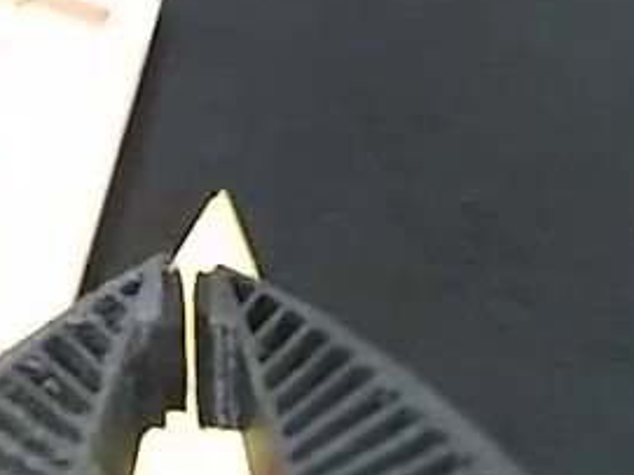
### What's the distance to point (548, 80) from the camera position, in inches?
10.7 in.

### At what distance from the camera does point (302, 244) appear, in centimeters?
23.3 cm.

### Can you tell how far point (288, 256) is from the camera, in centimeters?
23.1 cm.

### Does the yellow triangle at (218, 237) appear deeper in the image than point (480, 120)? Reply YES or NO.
NO.

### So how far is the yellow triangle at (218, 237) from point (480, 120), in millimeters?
77 mm.

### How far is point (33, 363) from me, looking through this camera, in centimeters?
10.7 cm.

